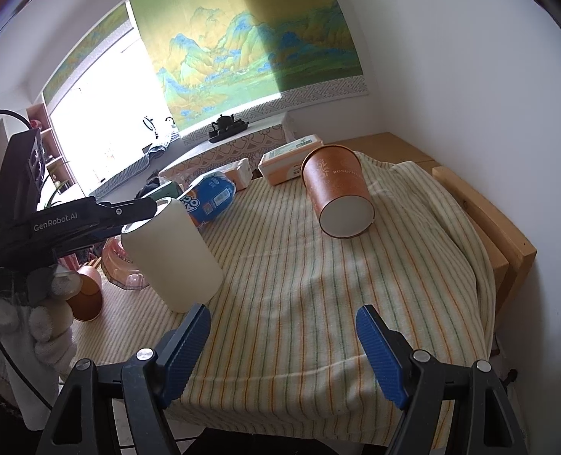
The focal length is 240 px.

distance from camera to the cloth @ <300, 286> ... 7.3 inches
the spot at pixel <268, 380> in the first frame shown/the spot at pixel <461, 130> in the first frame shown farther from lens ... the spot at pixel <461, 130> in the first frame shown
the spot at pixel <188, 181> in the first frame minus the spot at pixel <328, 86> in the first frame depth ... -11.0 inches
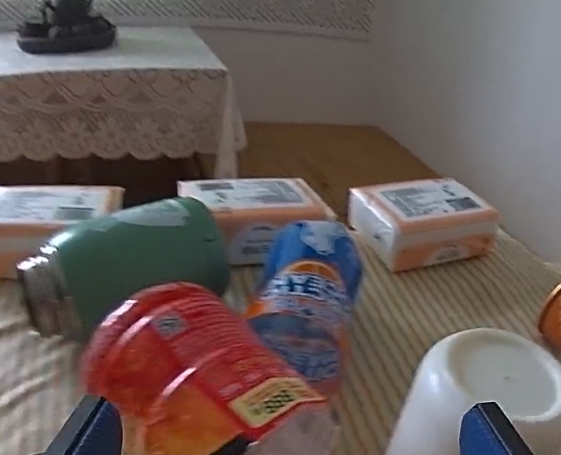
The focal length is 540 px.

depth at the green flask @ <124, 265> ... 11.8 inches
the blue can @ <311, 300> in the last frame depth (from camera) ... 11.3 inches
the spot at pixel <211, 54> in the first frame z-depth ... 52.1 inches
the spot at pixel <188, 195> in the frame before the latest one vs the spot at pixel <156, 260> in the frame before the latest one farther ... the spot at pixel <188, 195> in the frame before the latest one
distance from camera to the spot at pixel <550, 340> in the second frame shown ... 13.9 inches
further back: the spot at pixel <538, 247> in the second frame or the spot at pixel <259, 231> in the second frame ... the spot at pixel <538, 247> in the second frame
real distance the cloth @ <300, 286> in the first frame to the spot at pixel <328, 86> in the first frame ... 66.1 inches
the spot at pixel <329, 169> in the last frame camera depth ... 60.0 inches
